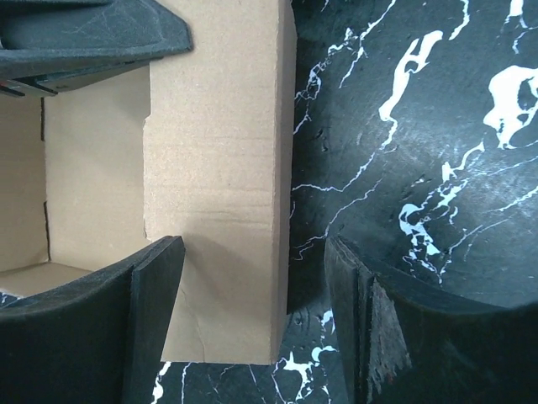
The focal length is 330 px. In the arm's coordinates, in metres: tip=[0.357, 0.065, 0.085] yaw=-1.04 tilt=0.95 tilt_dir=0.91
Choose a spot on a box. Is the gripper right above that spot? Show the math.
Box: pixel (174, 146)
Where the gripper would land: (256, 241)
Error right in the image ~ -0.036 m
Error up in the image ~ 0.044 m
Image right, in the arm's axes = (cos(yaw), sin(yaw)) = (cos(-1.04), sin(-1.04)) = (0.506, -0.862)
Image up, in the arm's axes = (-sin(yaw), cos(yaw)) = (0.862, 0.506)
Move = error right * image right + error up * image up = -0.036 * (0.506, -0.862) + 0.044 * (0.862, 0.506) = (0.020, 0.053) m
Goal = tip + move = (0.357, 0.065) + (0.020, 0.053) = (0.377, 0.118) m
Distance to move = sqrt(0.020**2 + 0.053**2) = 0.057 m
Lined up (within 0.02 m)? 0.057 >= 0.02, so no
